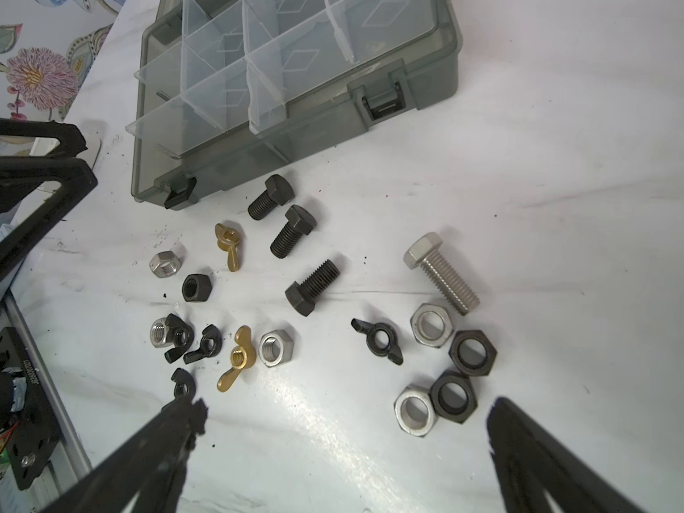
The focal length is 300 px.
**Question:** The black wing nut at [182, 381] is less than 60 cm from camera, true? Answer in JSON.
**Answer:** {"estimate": true}

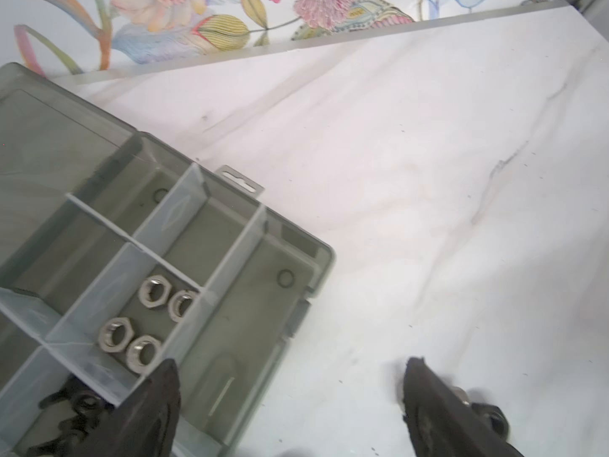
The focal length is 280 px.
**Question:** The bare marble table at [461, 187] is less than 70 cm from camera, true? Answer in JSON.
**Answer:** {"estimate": true}

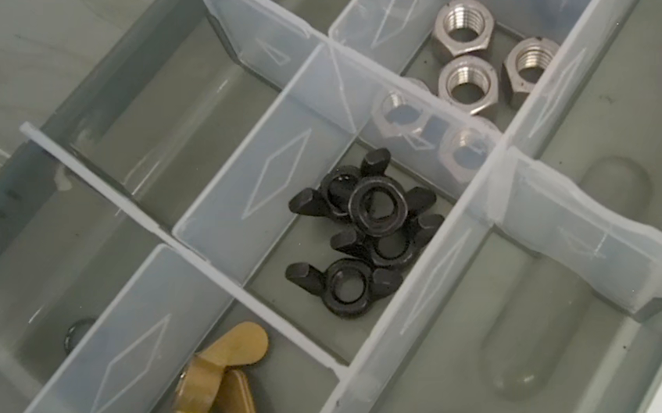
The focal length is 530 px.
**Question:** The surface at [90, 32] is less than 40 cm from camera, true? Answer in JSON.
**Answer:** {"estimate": true}

